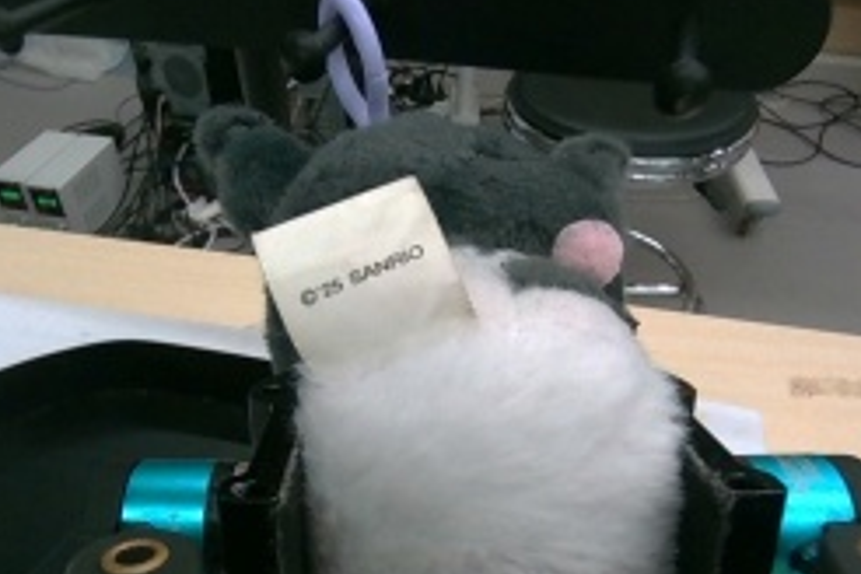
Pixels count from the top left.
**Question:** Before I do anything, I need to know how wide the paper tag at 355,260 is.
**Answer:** About 2.1 centimeters.

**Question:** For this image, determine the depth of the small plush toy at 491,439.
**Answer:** About 8.3 centimeters.

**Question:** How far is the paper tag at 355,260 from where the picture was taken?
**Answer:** About 8.9 centimeters.

